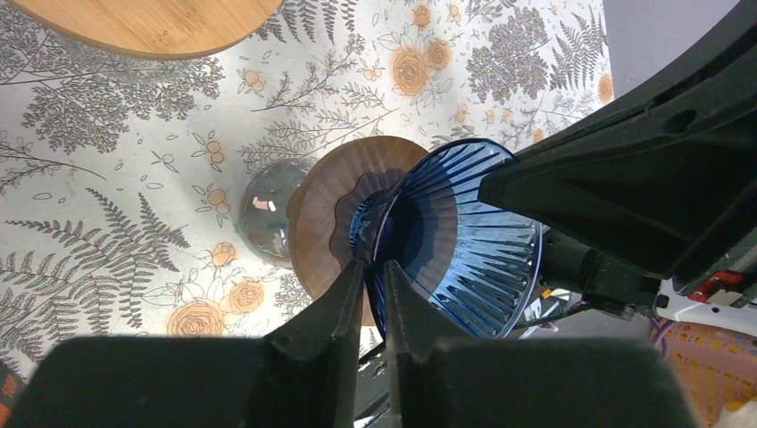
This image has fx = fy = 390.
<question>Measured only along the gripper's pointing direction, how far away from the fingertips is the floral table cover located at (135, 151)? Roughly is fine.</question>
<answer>approximately 12 centimetres</answer>
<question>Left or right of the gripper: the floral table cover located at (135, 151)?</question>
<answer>left</answer>
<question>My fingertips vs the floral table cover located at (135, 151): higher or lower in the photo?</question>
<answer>lower</answer>
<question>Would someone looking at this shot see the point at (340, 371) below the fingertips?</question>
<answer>yes</answer>
